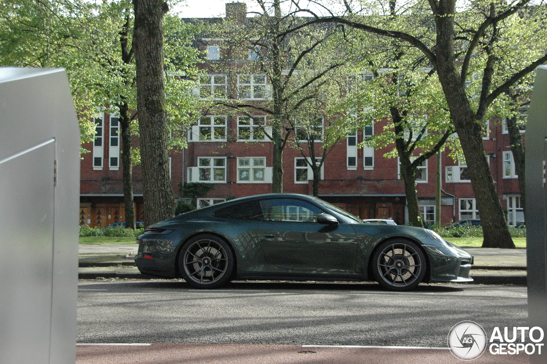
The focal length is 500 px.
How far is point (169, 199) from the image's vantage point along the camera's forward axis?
1106cm

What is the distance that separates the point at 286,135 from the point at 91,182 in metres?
21.5

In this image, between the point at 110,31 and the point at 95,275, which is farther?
the point at 110,31

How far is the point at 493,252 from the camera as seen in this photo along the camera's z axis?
13.0 meters

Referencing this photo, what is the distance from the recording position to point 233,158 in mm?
41531

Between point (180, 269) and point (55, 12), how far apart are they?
10975 mm

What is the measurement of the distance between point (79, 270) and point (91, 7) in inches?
411

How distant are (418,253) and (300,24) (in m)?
17.6

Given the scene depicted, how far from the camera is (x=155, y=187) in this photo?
11016 millimetres

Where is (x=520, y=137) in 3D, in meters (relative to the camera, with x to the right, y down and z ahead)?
(12.22, -2.21, 24.88)

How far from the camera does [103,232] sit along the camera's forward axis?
2205 centimetres

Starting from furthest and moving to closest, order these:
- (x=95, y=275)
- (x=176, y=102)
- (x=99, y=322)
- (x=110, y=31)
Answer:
(x=176, y=102) → (x=110, y=31) → (x=95, y=275) → (x=99, y=322)

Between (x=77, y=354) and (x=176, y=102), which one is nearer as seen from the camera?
(x=77, y=354)

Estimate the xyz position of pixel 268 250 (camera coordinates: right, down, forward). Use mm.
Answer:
(-75, 979, 7242)

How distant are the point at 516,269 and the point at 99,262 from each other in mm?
8298

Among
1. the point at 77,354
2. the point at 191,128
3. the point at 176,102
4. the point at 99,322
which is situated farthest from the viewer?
the point at 191,128

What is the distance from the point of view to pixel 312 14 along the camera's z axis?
16.2m

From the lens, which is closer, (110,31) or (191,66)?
(110,31)

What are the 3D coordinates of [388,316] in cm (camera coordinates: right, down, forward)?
(120, 141, 527)

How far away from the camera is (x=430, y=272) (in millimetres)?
7121

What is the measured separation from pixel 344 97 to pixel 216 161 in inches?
651

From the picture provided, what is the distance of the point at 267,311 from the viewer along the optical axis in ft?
18.1

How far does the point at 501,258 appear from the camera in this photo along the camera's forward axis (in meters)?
11.1
